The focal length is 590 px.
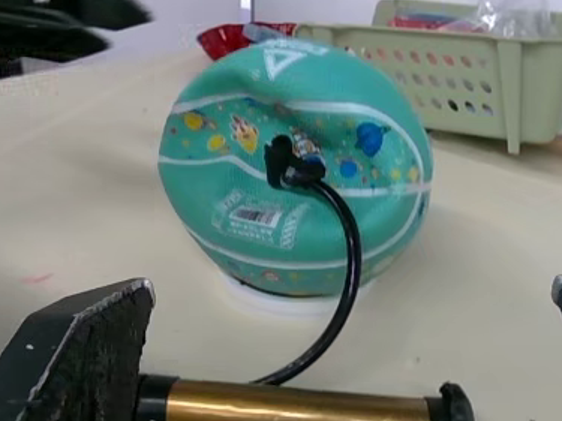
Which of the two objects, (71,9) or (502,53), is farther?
(502,53)

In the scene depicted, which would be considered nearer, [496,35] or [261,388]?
[261,388]

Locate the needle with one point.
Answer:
(294, 162)

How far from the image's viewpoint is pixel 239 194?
0.366 m

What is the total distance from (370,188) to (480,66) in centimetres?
33.7

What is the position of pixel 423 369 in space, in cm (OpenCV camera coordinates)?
(8.2, 9.2, 33.2)

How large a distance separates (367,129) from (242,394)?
0.163 metres

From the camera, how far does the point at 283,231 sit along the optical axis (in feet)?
1.119

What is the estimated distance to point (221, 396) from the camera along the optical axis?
288mm

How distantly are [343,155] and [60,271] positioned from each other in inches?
8.51

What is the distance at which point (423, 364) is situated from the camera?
0.335 meters

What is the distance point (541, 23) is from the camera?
0.628 metres

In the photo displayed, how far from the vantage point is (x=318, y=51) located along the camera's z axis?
363mm

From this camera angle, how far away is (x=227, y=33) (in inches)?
36.71

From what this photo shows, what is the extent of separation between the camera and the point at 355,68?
0.362 meters

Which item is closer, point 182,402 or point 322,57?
point 182,402

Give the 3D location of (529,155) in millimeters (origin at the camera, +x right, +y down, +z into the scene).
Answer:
(275, -61, 647)

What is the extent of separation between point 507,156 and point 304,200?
370mm
